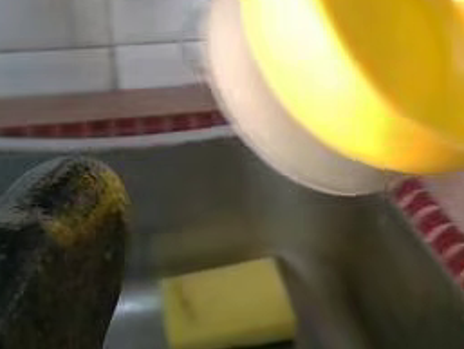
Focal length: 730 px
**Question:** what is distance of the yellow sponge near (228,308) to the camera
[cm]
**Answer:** About 53.7 centimeters.

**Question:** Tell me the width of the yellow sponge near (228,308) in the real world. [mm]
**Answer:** Around 63 millimeters across.

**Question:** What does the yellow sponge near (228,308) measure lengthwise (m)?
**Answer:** Roughly 0.092 meters.

